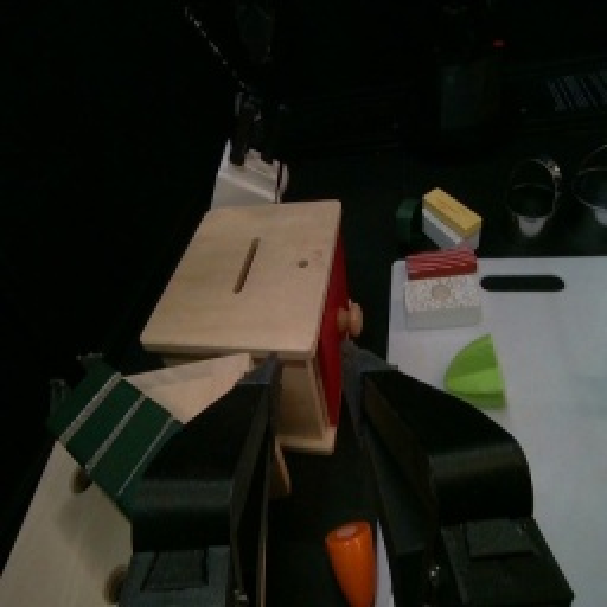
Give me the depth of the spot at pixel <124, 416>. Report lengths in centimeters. 17.5 cm
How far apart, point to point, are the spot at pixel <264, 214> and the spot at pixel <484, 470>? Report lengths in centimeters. 30.5 cm
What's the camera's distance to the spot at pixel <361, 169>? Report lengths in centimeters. 55.6 cm
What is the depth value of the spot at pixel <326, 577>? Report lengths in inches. 10.1 in
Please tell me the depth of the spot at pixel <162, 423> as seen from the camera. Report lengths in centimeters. 17.0 cm
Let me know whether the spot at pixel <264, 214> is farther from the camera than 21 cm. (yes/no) yes
